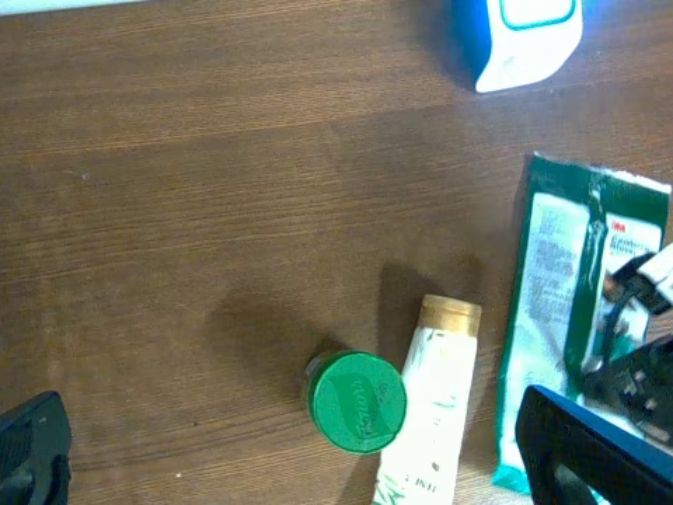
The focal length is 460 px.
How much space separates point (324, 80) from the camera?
441mm

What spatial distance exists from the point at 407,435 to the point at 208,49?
0.389 metres

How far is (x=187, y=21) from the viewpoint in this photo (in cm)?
42.7

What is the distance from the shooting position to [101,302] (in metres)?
0.367

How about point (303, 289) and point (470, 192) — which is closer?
point (303, 289)

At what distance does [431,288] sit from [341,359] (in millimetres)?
143

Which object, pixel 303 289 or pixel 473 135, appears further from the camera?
pixel 473 135

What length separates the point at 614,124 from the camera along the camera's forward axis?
1.602 ft

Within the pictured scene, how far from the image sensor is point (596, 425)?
8.1 cm

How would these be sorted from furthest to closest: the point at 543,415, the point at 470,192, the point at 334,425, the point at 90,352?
the point at 470,192 > the point at 90,352 > the point at 334,425 > the point at 543,415

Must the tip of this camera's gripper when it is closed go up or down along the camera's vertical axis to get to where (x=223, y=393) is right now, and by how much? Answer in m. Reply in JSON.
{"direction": "down", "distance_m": 0.084}

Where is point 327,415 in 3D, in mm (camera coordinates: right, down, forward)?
(-6, 110, 305)

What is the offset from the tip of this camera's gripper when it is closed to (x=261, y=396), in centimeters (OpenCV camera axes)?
(-5.3, 8.7, 28.3)

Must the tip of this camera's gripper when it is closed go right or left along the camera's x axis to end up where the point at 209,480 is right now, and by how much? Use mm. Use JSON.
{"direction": "left", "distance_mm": 93}

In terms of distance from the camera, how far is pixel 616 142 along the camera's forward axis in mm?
485

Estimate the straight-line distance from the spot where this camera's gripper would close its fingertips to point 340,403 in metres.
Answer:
0.224

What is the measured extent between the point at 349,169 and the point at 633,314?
0.284 m

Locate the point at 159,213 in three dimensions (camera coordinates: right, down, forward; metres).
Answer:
(-0.156, -0.034, 0.389)

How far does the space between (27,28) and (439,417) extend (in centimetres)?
50.3

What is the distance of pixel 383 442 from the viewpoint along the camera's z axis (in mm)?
312

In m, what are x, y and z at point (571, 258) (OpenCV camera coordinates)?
(0.214, 0.006, 0.435)

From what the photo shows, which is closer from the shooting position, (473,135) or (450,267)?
(450,267)

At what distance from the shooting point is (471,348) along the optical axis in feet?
1.237

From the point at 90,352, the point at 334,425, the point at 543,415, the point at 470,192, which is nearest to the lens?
the point at 543,415

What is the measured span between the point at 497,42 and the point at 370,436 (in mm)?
344

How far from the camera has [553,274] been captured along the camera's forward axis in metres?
0.429

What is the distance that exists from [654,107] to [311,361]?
44.3cm
